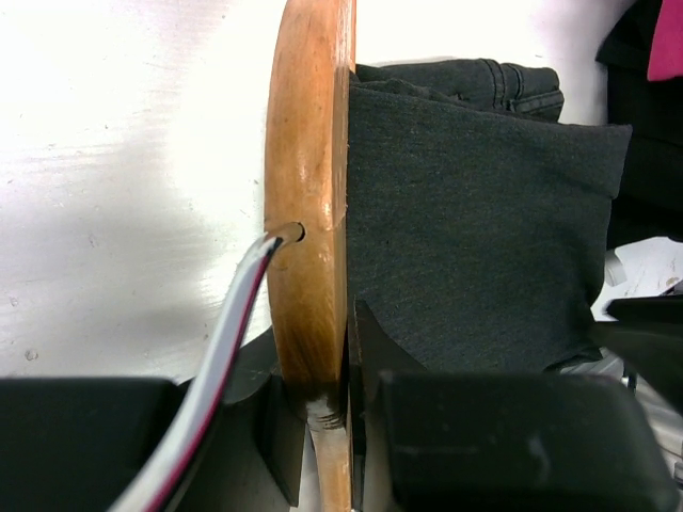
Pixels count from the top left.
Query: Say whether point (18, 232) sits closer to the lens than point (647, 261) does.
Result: Yes
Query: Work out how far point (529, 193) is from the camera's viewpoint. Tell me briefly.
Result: Somewhere near 27.3 cm.
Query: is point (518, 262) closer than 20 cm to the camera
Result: No
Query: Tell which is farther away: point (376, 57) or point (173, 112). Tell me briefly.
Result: Point (376, 57), it's more distant.
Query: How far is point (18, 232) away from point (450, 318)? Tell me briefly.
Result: Roughly 21.5 cm.
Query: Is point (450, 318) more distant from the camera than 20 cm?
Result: Yes
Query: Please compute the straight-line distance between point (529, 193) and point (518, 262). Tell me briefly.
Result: The distance is about 4.7 cm.
